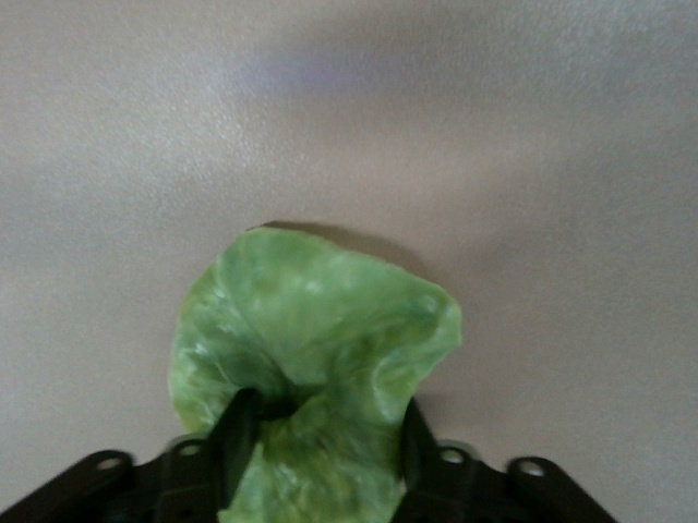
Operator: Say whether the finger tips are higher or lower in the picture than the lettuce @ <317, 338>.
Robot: lower
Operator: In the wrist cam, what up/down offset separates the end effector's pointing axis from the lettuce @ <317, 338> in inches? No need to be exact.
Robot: 2 inches up
